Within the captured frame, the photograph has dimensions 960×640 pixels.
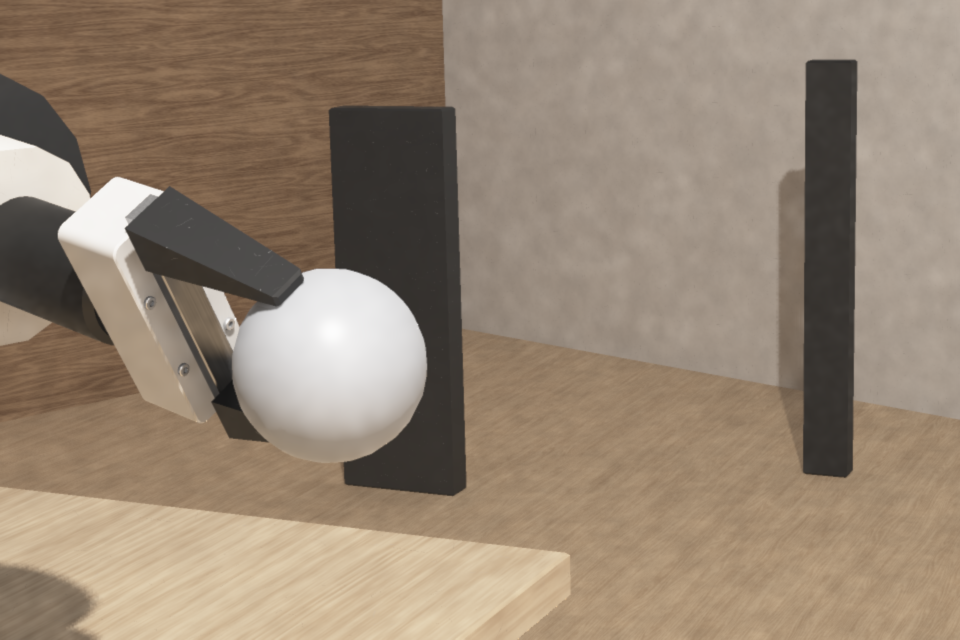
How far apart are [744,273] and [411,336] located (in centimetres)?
368.9

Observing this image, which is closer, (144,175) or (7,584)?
(7,584)

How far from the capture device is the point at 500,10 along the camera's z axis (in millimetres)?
4707

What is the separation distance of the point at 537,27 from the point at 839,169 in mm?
1391

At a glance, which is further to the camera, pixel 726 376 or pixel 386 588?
pixel 726 376

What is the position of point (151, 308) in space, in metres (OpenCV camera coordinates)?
(-0.117, -0.004, 0.672)

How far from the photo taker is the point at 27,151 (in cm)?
74.1

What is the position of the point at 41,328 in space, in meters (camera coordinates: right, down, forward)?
(-0.179, 0.003, 0.771)

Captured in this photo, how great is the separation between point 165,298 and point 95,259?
0.096ft

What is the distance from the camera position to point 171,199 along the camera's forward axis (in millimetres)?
653

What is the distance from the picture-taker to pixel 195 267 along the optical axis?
0.638m

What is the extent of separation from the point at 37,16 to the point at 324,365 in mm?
3619

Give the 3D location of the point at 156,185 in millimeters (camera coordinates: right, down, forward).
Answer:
(-740, -308, 4320)

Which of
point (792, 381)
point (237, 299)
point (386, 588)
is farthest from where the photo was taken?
point (237, 299)

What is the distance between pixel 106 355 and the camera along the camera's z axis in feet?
14.050

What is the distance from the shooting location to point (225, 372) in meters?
0.704

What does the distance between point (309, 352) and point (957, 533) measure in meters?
2.717

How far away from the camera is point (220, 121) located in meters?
4.421

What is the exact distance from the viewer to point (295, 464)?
3712mm

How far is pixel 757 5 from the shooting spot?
13.547ft

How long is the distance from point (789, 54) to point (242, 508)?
5.175 ft

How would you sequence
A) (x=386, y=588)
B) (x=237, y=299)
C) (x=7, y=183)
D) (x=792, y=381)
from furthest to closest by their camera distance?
(x=237, y=299), (x=792, y=381), (x=386, y=588), (x=7, y=183)

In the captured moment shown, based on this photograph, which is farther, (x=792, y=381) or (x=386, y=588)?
(x=792, y=381)
